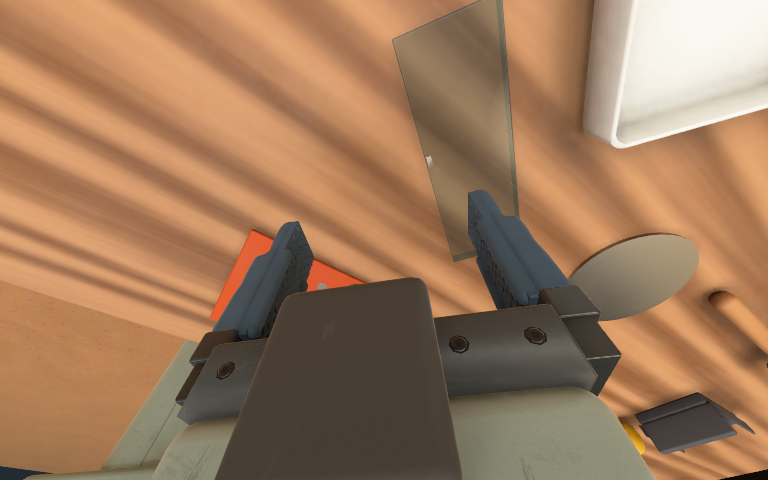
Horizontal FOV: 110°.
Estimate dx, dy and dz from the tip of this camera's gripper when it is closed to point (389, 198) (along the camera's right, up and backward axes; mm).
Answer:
(4, 23, -42)

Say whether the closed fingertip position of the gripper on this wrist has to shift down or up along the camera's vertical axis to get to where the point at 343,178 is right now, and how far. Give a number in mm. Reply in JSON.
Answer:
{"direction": "up", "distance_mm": 36}

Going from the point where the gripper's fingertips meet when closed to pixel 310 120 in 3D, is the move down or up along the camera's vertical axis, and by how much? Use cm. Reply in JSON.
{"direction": "up", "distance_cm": 6.7}

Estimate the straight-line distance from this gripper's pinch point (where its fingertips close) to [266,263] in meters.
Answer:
0.067

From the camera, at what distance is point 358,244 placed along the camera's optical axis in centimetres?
22.5

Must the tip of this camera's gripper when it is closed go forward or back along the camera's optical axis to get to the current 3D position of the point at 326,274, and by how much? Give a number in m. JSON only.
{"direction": "forward", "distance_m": 0.081}

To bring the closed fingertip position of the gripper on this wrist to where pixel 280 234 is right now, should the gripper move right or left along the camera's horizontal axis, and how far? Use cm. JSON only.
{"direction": "left", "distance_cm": 5.6}

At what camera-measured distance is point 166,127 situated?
17.0cm

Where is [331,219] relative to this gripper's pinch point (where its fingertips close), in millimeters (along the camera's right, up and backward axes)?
(-41, 8, -52)

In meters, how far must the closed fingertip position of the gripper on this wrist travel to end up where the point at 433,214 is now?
0.064

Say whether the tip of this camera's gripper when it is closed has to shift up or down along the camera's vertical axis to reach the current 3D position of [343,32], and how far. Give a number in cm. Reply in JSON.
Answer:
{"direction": "up", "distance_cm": 10.2}

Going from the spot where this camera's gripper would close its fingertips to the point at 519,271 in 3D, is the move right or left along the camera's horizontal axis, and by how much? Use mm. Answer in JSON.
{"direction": "right", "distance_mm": 46}

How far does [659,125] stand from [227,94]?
0.248 metres

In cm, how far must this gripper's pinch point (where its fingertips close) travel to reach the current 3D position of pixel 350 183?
5.4

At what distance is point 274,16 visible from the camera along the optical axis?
0.139 metres

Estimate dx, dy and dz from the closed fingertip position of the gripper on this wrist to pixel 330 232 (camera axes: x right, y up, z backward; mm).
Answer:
(-44, -2, -59)

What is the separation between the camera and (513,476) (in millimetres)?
44

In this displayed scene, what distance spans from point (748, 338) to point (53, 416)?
388.6 centimetres

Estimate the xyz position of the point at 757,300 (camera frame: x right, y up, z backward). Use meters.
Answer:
(0.370, -0.060, -0.268)

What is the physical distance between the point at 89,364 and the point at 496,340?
8.833 feet
